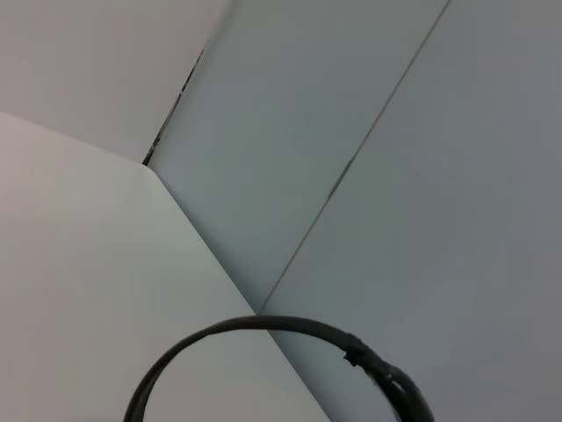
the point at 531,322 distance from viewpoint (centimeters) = 39.6
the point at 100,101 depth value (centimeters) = 78.7
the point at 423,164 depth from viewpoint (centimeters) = 50.5
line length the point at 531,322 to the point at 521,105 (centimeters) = 17.7
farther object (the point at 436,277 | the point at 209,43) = point at 209,43
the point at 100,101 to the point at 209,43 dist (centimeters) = 18.5
